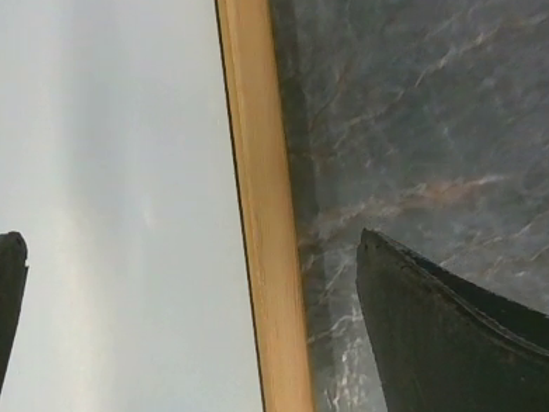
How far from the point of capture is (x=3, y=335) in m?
0.128

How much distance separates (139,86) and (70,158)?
44 mm

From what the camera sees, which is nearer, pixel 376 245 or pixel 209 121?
pixel 376 245

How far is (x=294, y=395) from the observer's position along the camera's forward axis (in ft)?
0.797

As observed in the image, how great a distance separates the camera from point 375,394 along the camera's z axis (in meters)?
0.257

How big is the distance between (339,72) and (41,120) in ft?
0.422

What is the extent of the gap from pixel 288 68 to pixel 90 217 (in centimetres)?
10.5

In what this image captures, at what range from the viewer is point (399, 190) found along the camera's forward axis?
249 millimetres

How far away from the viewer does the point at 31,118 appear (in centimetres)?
25.4

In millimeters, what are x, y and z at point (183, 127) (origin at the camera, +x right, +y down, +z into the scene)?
(-39, -33, 251)

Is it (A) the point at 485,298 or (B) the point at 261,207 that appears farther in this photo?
(B) the point at 261,207

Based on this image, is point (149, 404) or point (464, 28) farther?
point (149, 404)

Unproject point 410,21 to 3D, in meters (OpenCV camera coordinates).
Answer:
(0.053, -0.072, 0.243)

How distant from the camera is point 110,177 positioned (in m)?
0.255

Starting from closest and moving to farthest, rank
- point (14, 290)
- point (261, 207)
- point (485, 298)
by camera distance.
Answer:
point (485, 298), point (14, 290), point (261, 207)

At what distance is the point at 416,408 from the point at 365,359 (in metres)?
0.141

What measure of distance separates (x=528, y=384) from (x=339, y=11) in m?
0.192

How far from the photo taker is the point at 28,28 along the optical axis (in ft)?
0.821

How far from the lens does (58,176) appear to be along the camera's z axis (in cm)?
25.6

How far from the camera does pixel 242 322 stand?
0.257 m

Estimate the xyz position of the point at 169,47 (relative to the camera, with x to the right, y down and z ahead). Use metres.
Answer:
(-0.044, -0.067, 0.248)

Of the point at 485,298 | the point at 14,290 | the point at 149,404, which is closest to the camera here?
the point at 485,298

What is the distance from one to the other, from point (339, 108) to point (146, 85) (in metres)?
0.080
